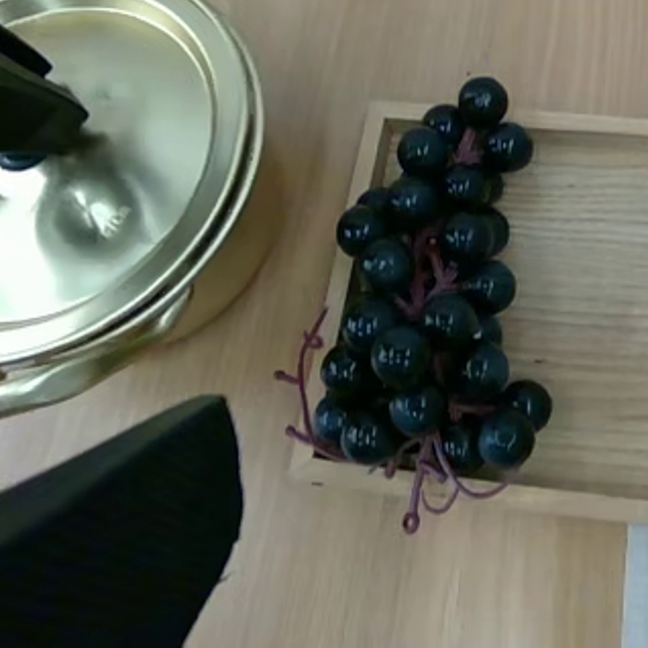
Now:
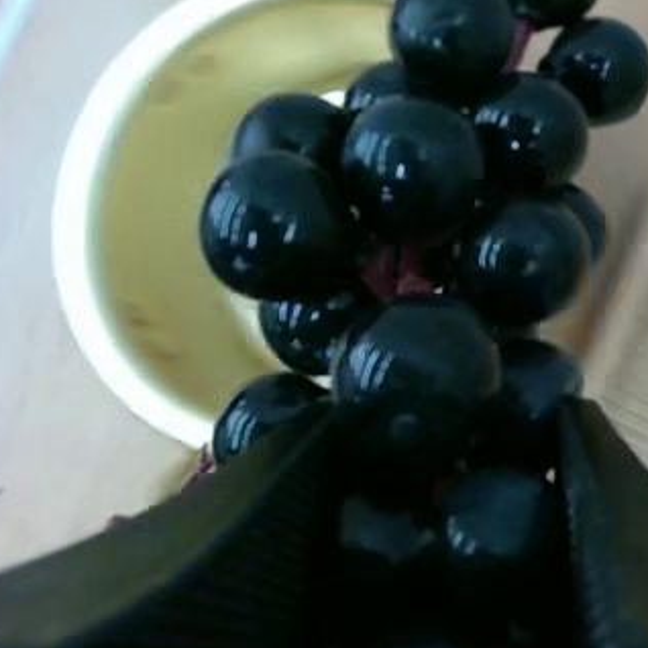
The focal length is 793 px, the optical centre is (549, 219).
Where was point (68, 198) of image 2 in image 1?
out of view
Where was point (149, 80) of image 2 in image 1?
out of view
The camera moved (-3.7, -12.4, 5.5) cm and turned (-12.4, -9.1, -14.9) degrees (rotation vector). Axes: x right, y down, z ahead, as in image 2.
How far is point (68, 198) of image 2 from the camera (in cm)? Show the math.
In image 1: out of view, so can't triangulate
Estimated depth ~ 26.1 cm
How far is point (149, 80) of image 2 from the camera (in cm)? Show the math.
In image 1: out of view, so can't triangulate
Estimated depth ~ 26.5 cm
